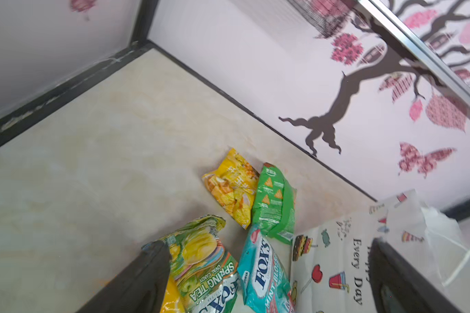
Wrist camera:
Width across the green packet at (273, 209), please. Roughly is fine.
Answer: 0.09 metres
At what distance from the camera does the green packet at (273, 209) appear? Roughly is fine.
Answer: 0.47 metres
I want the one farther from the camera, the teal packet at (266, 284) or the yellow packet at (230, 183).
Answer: the yellow packet
